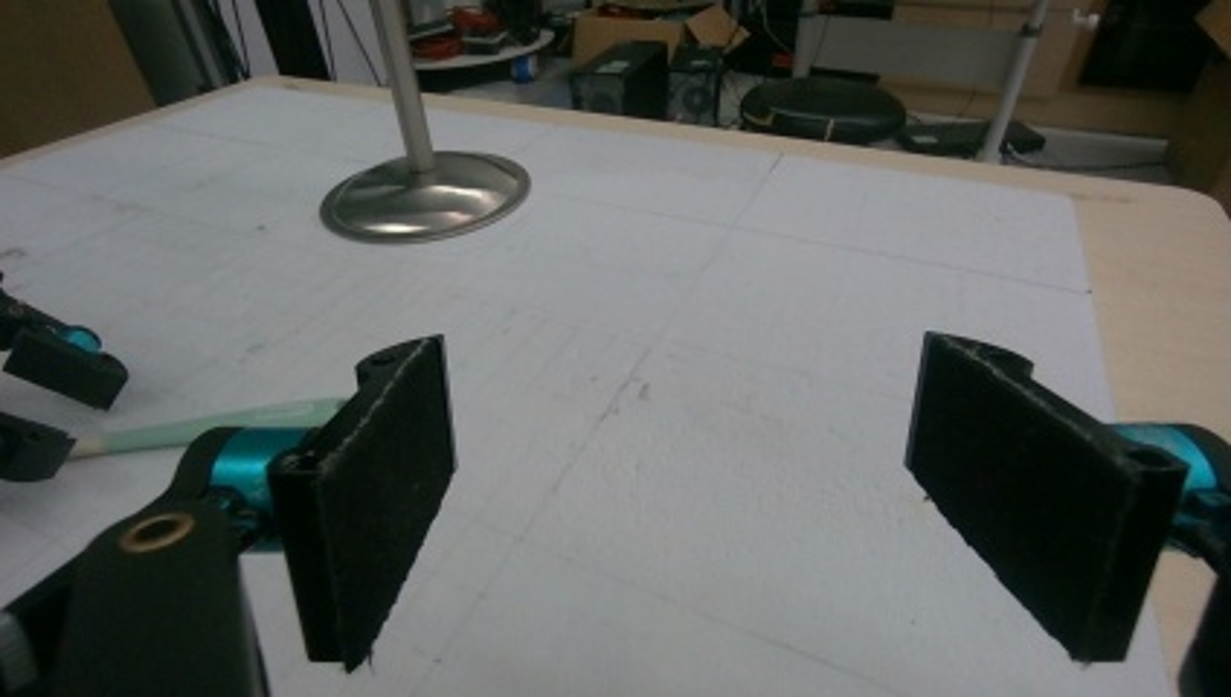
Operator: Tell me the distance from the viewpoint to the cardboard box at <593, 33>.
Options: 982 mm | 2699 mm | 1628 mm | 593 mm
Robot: 2699 mm
